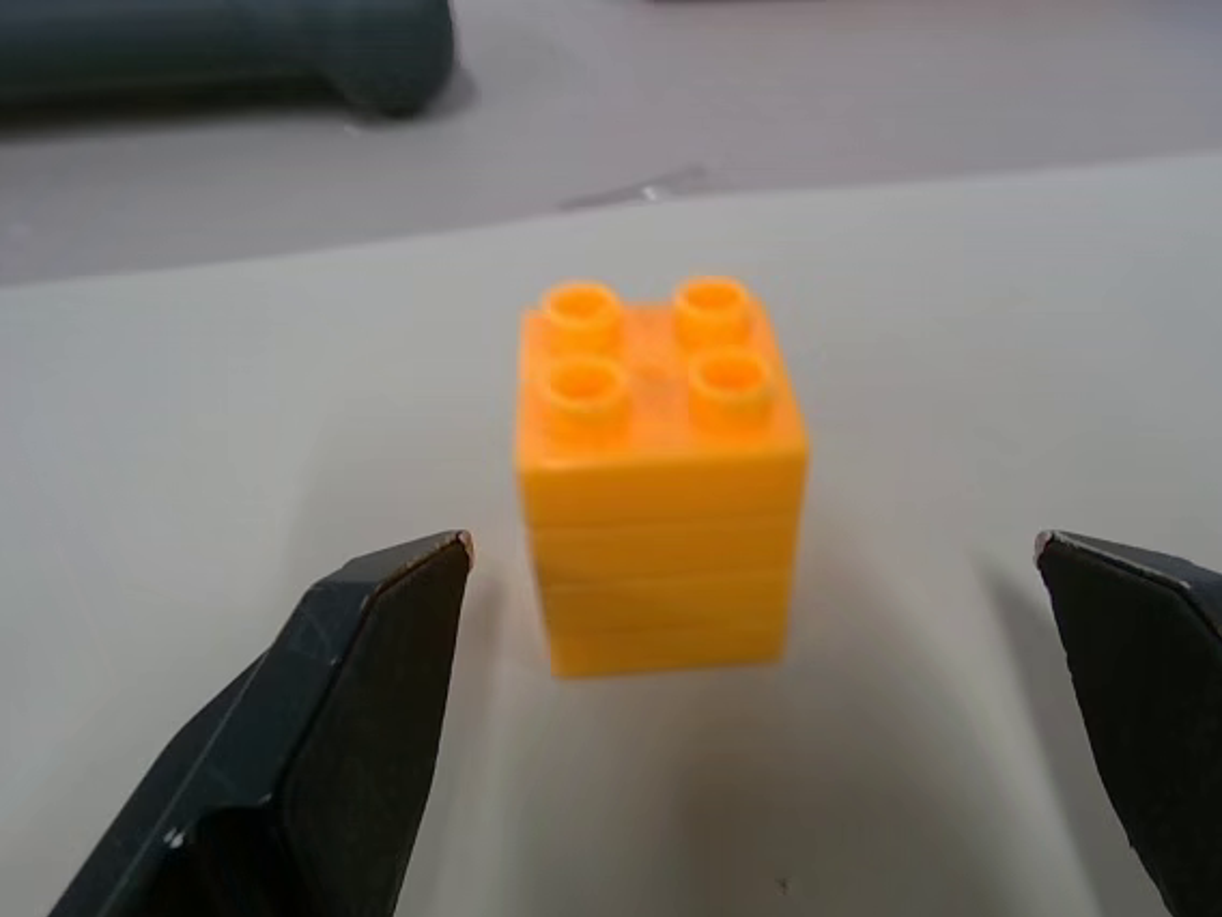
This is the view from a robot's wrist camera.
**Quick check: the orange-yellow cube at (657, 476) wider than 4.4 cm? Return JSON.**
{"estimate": false}

